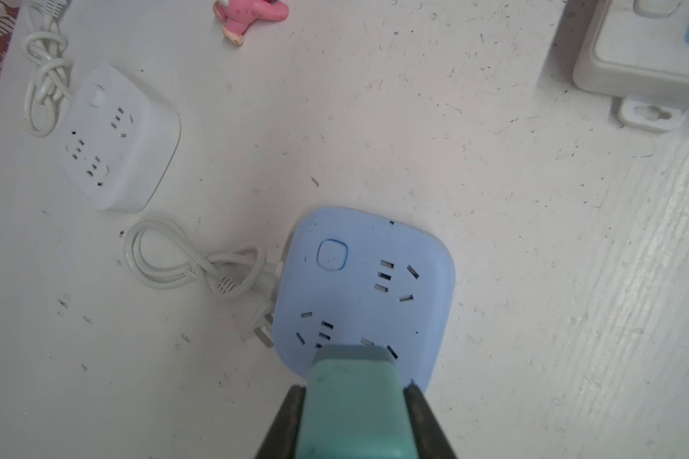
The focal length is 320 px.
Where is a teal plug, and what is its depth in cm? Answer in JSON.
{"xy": [356, 421], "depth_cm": 6.9}
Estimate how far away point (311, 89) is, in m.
0.231
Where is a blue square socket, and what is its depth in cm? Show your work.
Pixel: (363, 282)
Endpoints: (280, 283), (447, 320)
Span in pixels = √((447 − 280)² + (320 − 283)²) = 171 px
True span ≈ 9.8 cm
Distance from the camera = focal length × true span / span in pixels = 320 × 9.8 / 171 = 18.3 cm
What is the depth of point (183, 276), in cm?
26.0
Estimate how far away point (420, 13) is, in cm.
20.8
